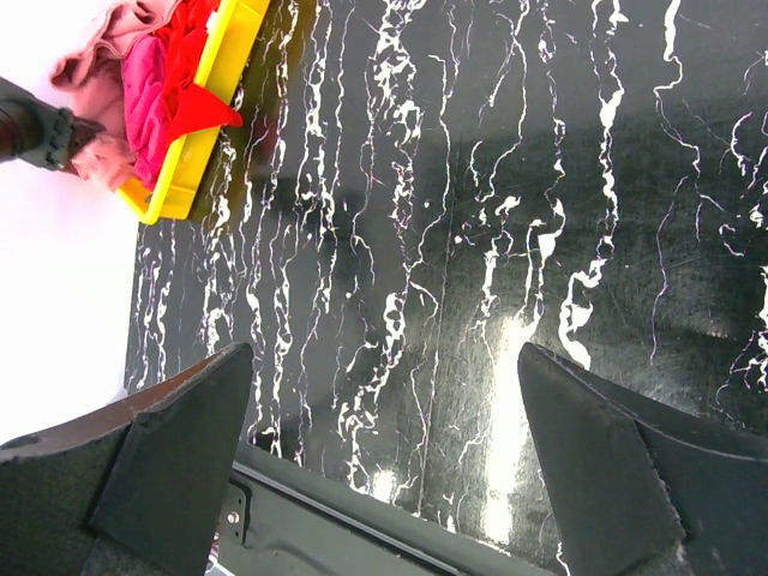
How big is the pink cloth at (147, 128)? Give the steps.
Physical size: about 19.0 cm
Edges: (143, 37), (150, 188)
Size in pixels = sqrt((150 - 143)^2 + (188 - 37)^2) = 151 px
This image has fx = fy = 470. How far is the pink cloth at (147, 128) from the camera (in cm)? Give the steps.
Depth = focal length * physical size / size in pixels = 470 * 19.0 / 151 = 59.1 cm
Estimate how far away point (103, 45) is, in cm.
60.5
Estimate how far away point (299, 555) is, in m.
0.513
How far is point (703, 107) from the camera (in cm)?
31.5
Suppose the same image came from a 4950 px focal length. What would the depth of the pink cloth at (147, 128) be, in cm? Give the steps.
Depth = focal length * physical size / size in pixels = 4950 * 19.0 / 151 = 622.8 cm
